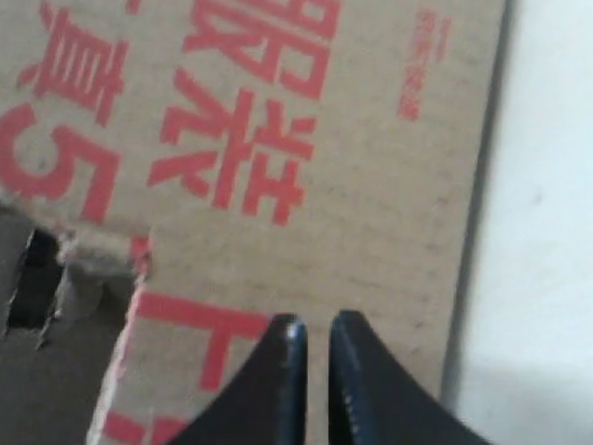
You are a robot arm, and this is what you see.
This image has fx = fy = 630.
depth reading for the spot at pixel (254, 409): 3.2 in.
the cardboard box at (274, 127) distance from lens: 5.1 in.
the spot at pixel (527, 326) camera depth: 5.4 in.
range the spot at pixel (527, 326) to the cardboard box at (274, 127): 2.7 in.
closer to camera (the spot at pixel (545, 32) vs the spot at pixel (385, 386)): The spot at pixel (385, 386).
